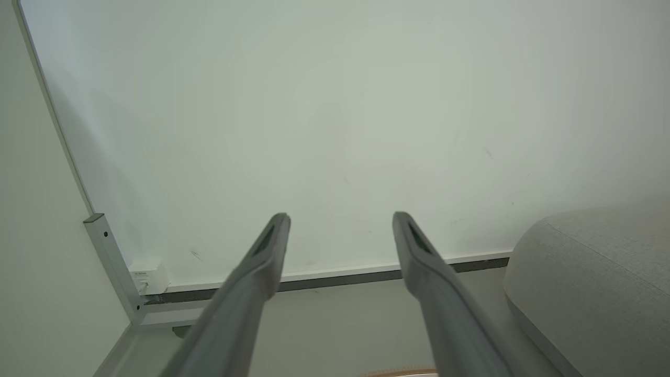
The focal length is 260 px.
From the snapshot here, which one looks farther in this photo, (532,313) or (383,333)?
(383,333)

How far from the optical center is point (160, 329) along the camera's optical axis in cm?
71.3

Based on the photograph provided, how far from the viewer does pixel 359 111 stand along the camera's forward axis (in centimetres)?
66.4

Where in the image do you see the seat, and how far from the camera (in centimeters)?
[591, 283], 44.3 centimeters

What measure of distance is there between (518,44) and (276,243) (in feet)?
2.777

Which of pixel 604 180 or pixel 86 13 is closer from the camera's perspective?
pixel 86 13

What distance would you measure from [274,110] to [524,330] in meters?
0.842

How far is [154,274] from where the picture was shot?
0.730 metres

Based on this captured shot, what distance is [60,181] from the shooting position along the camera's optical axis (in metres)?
0.484

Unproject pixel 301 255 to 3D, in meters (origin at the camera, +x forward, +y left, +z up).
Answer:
(0.810, 0.109, -0.178)

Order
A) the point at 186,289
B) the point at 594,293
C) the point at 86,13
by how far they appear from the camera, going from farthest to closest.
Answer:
the point at 186,289, the point at 86,13, the point at 594,293

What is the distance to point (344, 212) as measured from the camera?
0.769m

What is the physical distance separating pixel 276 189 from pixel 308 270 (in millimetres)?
295

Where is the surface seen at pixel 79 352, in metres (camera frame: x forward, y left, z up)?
(0.476, 0.520, -0.310)

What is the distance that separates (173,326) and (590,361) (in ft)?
3.054

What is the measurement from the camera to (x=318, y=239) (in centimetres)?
79.4

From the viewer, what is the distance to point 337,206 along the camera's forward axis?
29.87 inches

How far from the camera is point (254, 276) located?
0.075 metres
